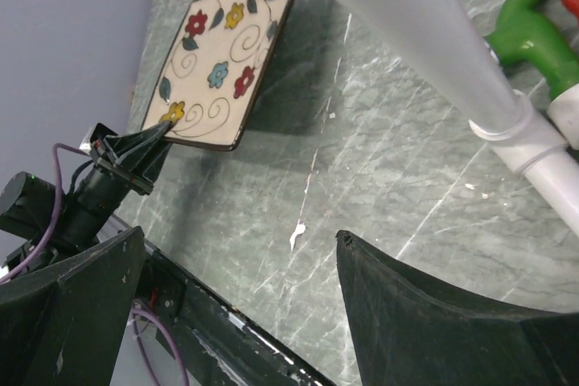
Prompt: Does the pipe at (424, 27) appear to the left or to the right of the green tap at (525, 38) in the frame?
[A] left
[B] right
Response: A

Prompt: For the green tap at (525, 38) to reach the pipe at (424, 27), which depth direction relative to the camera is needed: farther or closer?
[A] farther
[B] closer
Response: B

